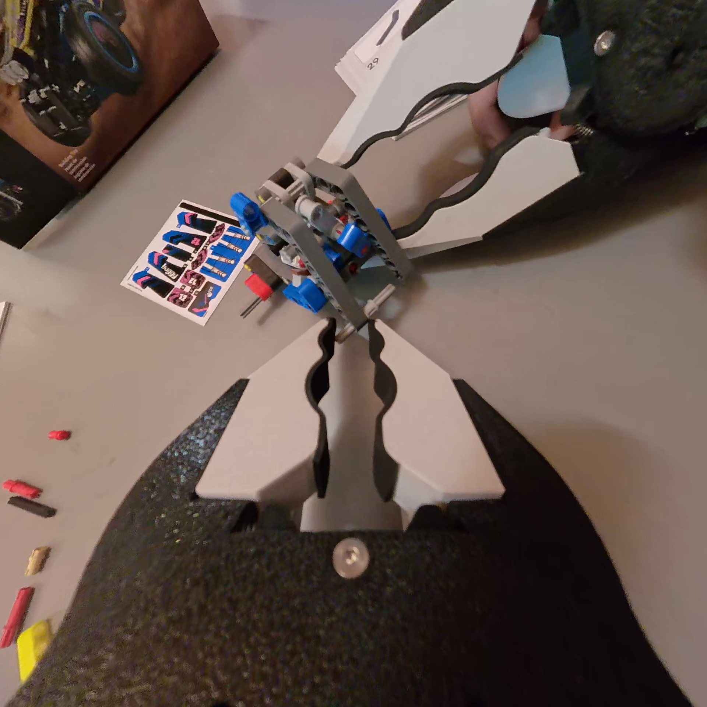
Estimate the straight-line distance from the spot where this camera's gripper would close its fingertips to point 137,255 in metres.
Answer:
0.183

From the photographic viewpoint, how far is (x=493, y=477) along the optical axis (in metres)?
0.067

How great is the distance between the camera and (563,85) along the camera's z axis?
0.385 feet

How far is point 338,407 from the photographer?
15.4cm

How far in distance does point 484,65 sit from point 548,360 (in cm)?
12.1

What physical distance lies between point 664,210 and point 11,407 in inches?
15.88

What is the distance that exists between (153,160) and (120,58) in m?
0.070

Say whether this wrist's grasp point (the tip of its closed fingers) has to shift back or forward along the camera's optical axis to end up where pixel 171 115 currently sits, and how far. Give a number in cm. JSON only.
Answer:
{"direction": "forward", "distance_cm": 11.4}

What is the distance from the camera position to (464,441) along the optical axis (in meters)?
0.076

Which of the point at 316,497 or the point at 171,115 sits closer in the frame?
the point at 316,497

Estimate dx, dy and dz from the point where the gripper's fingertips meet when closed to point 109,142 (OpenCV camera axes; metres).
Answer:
(-0.205, -0.163, 0.097)

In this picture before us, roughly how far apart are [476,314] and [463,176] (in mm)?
94

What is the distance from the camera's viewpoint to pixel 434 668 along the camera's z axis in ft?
0.128

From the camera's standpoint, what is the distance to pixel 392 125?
0.118 meters

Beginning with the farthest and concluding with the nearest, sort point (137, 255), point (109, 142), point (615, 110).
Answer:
point (109, 142) > point (137, 255) > point (615, 110)

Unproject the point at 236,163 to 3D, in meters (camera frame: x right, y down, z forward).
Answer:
(-0.091, -0.147, 0.230)

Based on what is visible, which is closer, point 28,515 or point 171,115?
point 28,515

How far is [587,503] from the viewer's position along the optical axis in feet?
0.397

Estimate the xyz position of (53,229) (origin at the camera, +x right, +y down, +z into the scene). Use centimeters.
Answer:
(-25.1, -10.4, 24.9)

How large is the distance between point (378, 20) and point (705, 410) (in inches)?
13.88

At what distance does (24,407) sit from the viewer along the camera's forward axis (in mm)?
195

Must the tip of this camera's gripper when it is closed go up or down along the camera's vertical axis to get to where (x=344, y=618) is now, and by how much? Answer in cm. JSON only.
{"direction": "down", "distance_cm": 5.3}

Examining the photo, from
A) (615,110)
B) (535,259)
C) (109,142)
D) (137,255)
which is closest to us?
(615,110)

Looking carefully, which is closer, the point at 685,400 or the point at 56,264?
the point at 685,400

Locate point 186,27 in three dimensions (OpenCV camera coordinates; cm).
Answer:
(-14.3, -28.0, 25.5)

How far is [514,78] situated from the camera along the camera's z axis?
126 mm

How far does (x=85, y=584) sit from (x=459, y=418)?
3.30 inches
